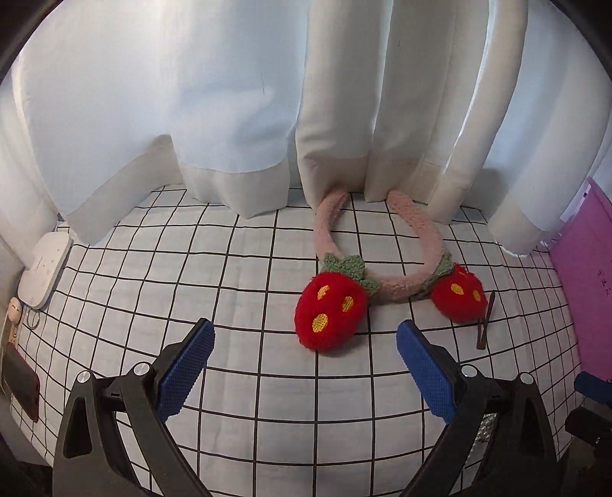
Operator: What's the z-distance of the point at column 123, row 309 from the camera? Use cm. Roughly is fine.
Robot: About 19 cm from the camera.
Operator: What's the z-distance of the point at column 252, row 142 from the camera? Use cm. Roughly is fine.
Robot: About 20 cm from the camera.
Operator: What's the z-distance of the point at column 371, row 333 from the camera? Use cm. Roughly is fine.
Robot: About 20 cm from the camera.
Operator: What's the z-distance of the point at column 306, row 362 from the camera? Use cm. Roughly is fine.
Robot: About 18 cm from the camera.
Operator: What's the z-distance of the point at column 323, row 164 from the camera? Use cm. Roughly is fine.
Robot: About 24 cm from the camera.
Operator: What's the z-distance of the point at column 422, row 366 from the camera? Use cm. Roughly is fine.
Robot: About 8 cm from the camera.
